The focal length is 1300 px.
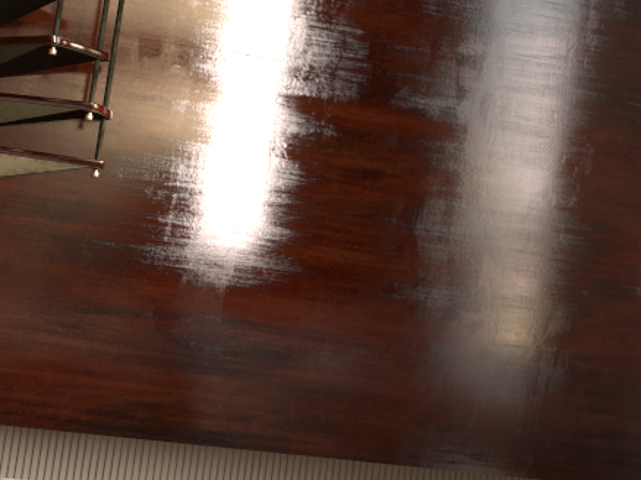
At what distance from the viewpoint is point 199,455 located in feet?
16.3

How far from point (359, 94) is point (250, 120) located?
1.30ft

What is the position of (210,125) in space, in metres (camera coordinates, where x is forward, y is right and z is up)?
(4.38, -0.37, 0.39)

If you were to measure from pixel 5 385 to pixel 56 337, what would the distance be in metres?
0.22

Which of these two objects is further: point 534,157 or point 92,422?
point 534,157

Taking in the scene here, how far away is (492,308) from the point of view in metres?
4.63

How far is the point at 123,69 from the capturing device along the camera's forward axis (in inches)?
170

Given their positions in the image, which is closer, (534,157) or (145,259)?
(145,259)

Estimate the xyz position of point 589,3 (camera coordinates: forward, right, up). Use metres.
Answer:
(4.71, 0.99, 0.87)

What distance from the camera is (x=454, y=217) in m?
4.60

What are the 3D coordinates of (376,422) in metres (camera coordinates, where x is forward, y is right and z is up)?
(4.54, 0.19, -0.63)

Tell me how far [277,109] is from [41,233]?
893mm

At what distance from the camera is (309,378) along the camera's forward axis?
4.48m

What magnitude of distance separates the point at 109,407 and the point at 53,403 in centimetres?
18

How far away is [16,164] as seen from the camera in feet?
13.8

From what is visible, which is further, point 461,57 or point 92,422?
point 461,57

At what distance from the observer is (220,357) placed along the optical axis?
14.4 feet

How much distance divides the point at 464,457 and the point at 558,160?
111 centimetres

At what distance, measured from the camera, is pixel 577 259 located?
15.5 feet

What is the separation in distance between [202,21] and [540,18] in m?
1.24

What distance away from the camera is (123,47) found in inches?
170
